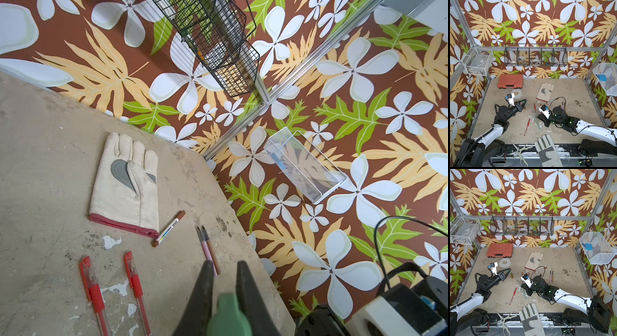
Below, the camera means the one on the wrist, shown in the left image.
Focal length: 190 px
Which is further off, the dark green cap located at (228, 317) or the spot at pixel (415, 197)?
The spot at pixel (415, 197) is deeper.
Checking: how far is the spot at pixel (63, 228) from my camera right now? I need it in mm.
Depth: 258 millimeters.
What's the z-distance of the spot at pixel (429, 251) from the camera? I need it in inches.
Roughly 21.7 inches from the viewpoint.
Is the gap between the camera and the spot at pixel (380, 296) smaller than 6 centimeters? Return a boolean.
false
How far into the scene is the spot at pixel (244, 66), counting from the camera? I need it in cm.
62.6 centimeters or so.
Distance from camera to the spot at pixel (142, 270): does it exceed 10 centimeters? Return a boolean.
true
